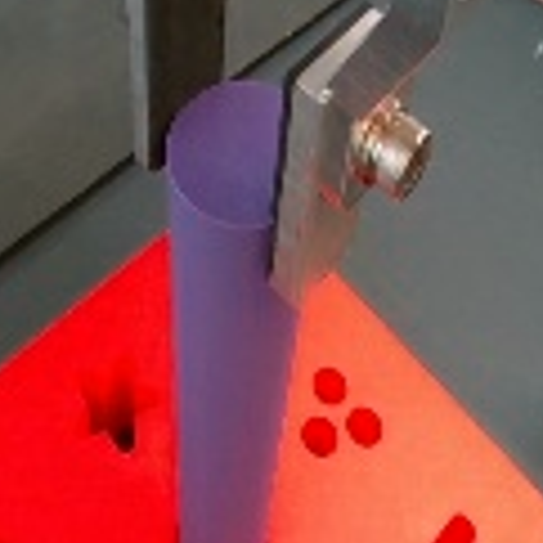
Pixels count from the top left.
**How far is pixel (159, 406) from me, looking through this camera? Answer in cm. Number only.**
29.3

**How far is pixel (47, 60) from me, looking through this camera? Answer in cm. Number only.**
38.6

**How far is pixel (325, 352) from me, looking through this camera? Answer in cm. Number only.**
31.8

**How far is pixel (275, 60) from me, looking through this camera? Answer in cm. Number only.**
48.7

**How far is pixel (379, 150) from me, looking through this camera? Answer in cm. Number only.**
11.7

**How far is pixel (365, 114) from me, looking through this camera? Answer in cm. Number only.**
11.5

